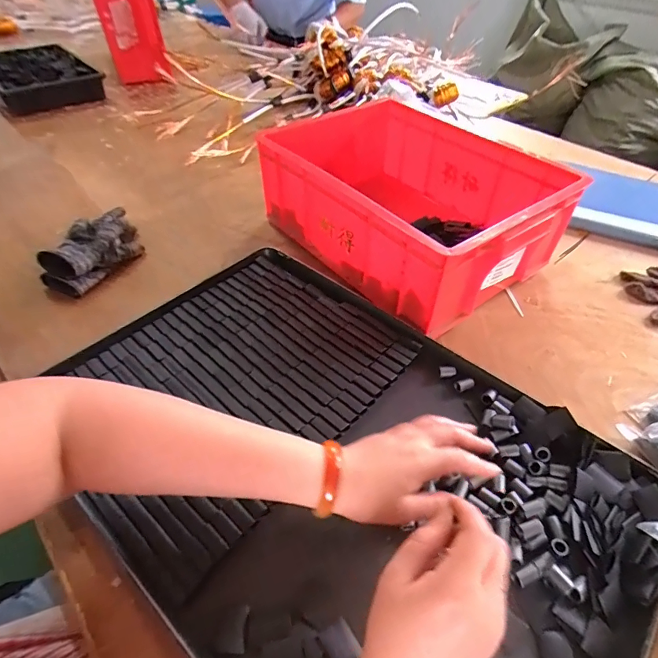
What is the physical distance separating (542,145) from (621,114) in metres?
1.448

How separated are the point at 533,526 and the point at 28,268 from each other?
2.436 feet

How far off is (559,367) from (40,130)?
1.166m

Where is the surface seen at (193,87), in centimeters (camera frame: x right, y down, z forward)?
(-34.0, -60.6, 109.0)

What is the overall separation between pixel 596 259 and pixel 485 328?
0.921ft

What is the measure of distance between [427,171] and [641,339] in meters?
0.457

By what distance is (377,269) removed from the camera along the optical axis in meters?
0.585

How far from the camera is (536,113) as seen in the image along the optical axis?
220.8 centimetres

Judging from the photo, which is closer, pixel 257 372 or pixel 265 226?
pixel 257 372

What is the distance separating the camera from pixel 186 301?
586mm

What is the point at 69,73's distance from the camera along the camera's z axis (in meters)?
1.093

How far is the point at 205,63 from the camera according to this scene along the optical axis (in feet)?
4.534

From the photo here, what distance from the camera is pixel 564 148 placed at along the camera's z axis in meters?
1.010

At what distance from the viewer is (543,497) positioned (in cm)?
41.7

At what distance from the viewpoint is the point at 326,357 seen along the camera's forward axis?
21.05 inches

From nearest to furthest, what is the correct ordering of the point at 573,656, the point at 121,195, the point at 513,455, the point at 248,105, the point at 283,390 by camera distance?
the point at 573,656 → the point at 513,455 → the point at 283,390 → the point at 121,195 → the point at 248,105

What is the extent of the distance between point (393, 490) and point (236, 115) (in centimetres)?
100.4

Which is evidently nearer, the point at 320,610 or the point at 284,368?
the point at 320,610

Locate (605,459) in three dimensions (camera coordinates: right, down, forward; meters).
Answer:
(0.276, 0.131, 0.435)

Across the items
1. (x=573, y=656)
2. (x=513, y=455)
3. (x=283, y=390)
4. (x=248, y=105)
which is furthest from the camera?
(x=248, y=105)

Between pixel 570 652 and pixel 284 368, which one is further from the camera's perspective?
pixel 284 368

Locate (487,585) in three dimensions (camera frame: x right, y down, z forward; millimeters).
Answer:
(99, 160, 272)

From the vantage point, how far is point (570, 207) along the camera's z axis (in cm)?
60.5
